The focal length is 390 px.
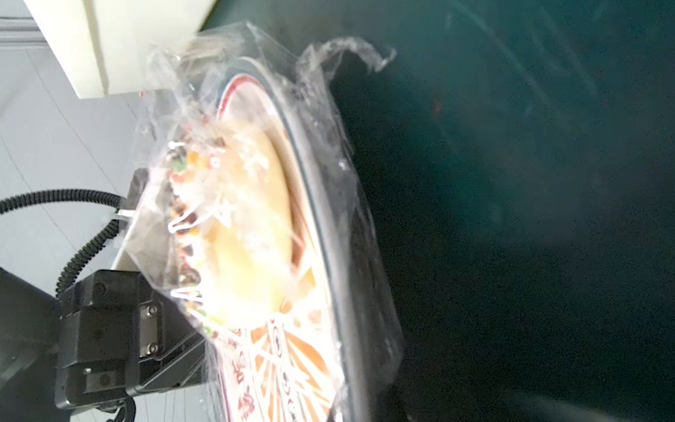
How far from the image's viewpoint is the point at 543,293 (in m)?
0.065

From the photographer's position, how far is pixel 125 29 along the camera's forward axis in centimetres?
19.7

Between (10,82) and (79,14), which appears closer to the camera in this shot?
(79,14)

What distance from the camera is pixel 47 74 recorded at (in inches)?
26.53

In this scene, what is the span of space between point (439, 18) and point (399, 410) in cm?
7.4

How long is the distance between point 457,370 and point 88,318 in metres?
0.224

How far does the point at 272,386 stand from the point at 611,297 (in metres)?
0.112

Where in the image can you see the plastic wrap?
[321, 65]

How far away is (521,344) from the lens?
7.2 cm

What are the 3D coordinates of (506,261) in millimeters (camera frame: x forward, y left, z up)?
(70, -31, -8)

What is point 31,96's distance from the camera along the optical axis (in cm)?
66.2

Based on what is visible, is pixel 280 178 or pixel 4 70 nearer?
pixel 280 178

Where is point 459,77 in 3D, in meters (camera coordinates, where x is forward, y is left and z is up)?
(0.066, -0.021, 0.021)

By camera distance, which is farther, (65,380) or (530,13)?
(65,380)

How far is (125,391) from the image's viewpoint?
23.4 cm

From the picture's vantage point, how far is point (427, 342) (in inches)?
3.81

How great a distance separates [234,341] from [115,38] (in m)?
0.161

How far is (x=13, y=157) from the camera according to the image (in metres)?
0.643
